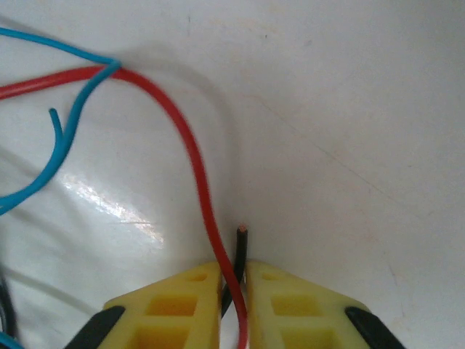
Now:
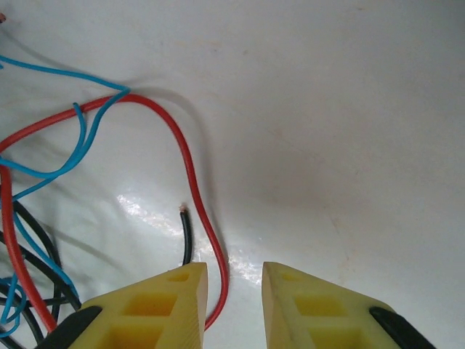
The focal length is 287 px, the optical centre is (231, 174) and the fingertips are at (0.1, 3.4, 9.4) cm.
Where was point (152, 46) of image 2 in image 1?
[173, 20]
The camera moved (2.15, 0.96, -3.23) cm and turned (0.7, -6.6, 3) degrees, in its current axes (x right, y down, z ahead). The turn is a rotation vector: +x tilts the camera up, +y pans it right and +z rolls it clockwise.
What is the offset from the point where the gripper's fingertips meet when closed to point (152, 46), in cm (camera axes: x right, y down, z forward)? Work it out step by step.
Match in image 1: (173, 20)
Lens distortion: small
With the camera's turn undone = (173, 20) rotated by (-0.7, 6.6, -3) degrees = (199, 29)
Disparity in x = 199 - 152 = 47 px
Pixels from centre = 199 - 231 = -32 px
Depth = (focal length * move right - pixels from centre * move ahead) / disparity = (287 * 2.15 - (-32) * (-3.23)) / 47 = (617.05 - 103.36) / 47 = 513.69 / 47 = 10.9 cm
Right of the camera = (x - centre x) * depth / focal length = (152 - 231) * 10.9 / 287 = -3.0 cm
Down from the camera = (y - centre y) * depth / focal length = (46 - 174) * 10.9 / 287 = -4.9 cm
Offset = (right, down, depth) - fingertips = (-3.0, -4.9, 10.9) - (0.1, 3.4, 9.4) = (-3.1, -8.3, 1.5) cm
Between the fingers? no
